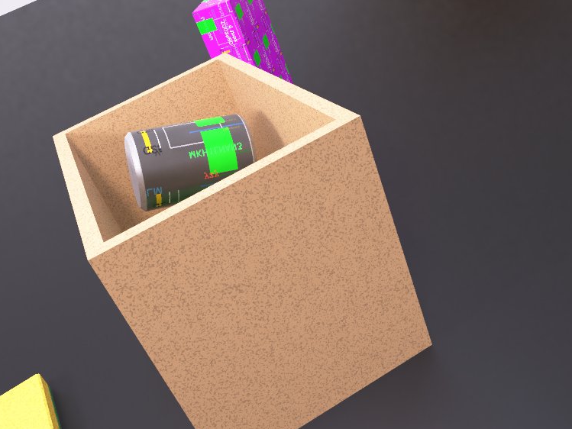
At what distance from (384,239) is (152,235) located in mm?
175

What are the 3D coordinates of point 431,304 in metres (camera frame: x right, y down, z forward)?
(0.132, 0.082, 0.573)

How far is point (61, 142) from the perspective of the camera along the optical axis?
613mm

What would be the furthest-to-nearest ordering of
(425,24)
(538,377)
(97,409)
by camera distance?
(425,24) → (97,409) → (538,377)

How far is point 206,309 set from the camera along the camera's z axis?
43.3 cm

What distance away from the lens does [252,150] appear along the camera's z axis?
1.883 feet

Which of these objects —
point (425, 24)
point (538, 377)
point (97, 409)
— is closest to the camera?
point (538, 377)

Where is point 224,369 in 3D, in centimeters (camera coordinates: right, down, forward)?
(-4.5, 11.3, 45.8)

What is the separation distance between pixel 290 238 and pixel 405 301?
12.4cm

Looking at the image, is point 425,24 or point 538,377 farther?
point 425,24

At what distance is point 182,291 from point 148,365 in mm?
253

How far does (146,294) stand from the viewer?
411 millimetres

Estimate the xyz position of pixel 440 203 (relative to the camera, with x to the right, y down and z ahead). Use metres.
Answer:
(0.171, -0.012, 0.700)

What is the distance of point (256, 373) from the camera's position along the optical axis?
470 mm

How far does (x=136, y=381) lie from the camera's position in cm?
62.6

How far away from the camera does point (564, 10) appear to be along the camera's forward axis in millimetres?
1031

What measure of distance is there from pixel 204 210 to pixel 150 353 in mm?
107

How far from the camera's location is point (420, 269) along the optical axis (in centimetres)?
61.8

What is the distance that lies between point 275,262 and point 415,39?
0.838m

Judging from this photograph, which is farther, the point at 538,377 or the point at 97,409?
the point at 97,409

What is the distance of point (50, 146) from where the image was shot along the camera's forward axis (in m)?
1.397

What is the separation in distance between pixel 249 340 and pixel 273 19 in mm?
1336
